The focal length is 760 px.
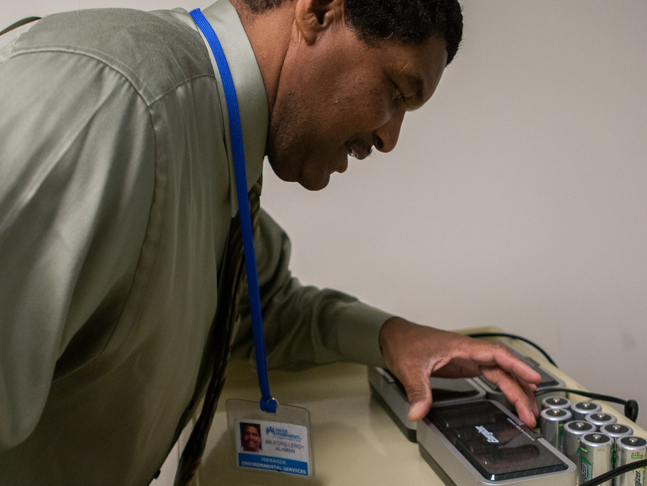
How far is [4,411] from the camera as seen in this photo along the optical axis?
513mm

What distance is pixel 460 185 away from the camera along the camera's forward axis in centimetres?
142

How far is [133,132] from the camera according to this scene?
2.00 feet

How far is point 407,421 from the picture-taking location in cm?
99

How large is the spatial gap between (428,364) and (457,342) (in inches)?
2.1

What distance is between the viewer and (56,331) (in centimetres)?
54

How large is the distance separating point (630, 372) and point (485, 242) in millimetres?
428

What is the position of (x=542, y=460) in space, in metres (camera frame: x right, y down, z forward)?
(0.23, 0.23, 0.78)

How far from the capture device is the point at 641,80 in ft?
4.72

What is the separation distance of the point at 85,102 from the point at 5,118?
6cm

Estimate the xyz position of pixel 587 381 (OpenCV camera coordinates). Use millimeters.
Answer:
(541, 284, 1545)

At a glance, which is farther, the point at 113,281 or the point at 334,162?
the point at 334,162

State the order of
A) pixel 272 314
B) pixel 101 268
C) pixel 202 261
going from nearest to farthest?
pixel 101 268
pixel 202 261
pixel 272 314

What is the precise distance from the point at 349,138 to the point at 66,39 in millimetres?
347

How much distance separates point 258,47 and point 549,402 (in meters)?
0.56

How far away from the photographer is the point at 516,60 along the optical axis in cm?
139

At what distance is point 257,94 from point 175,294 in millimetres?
232

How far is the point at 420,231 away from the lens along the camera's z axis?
1424mm

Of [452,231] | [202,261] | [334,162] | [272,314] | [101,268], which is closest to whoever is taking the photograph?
[101,268]

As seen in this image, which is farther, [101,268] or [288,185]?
[288,185]

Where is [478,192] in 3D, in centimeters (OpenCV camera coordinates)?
(29, -9, 143)

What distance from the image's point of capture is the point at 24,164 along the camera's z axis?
532 mm
